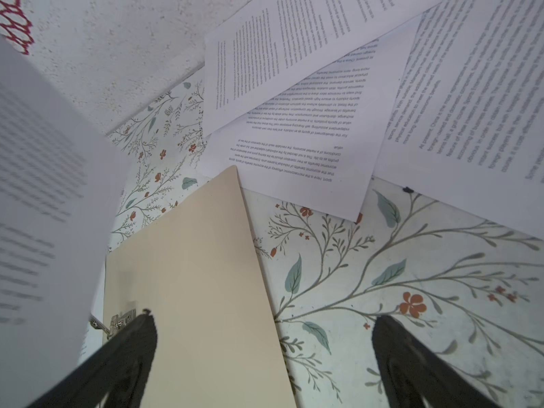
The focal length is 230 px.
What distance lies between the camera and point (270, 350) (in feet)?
0.664

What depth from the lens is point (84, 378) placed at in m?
0.062

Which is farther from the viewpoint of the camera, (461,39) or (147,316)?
(461,39)

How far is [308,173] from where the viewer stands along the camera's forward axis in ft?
0.760

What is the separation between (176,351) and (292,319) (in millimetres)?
143

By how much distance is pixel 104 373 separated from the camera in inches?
2.60

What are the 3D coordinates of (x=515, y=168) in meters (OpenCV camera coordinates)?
(0.163, -0.023, 0.156)

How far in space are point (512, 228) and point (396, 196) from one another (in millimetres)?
68

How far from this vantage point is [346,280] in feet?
0.617

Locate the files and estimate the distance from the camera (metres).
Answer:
(294, 141), 0.252 metres

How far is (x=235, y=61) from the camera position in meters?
0.349

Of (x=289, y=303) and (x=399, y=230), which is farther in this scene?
(x=289, y=303)

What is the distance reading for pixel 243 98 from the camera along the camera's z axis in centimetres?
31.2

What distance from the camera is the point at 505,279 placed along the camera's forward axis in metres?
0.145

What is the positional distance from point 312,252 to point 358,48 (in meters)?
0.207

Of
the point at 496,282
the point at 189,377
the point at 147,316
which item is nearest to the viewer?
the point at 147,316

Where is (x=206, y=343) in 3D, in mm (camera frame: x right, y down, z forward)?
(-67, 133, 234)

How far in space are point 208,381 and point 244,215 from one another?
0.509 ft
